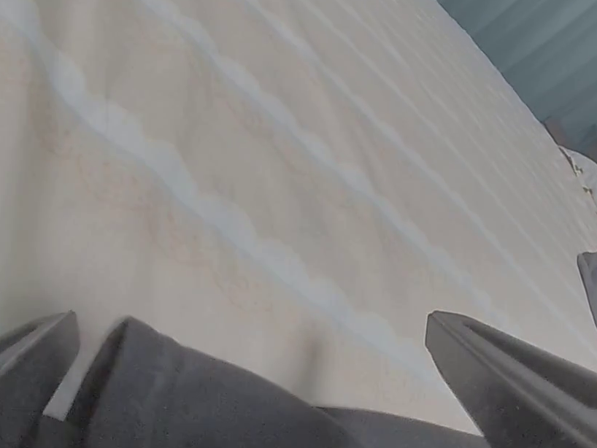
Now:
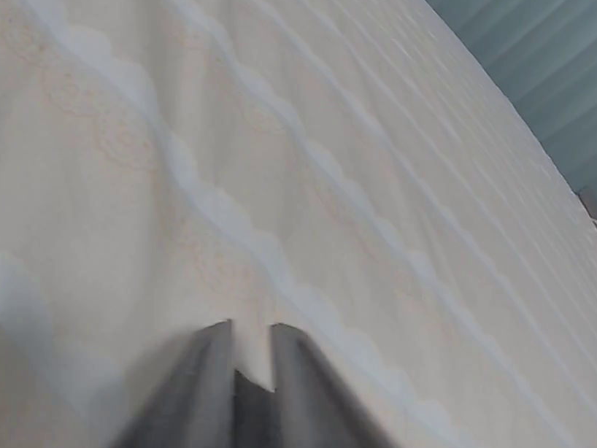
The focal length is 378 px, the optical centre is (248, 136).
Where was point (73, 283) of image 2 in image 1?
out of view
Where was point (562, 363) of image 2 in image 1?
[529, 281]
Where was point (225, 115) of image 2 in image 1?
[120, 33]
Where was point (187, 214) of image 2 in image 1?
[71, 125]
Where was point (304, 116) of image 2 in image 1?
[215, 34]
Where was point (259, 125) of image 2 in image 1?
[159, 42]
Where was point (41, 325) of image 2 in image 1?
out of view
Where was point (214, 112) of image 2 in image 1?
[107, 31]
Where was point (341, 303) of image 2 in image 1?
[254, 212]
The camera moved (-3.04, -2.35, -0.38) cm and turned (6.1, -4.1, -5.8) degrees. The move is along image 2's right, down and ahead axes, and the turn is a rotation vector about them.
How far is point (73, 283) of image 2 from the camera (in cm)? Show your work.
Same point in image 1: out of view, so can't triangulate
Depth ≈ 9.3 cm
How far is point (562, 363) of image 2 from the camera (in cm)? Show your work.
Same point in image 1: (529, 281)
Lens distortion: too large to triangulate
Depth ≈ 26.8 cm
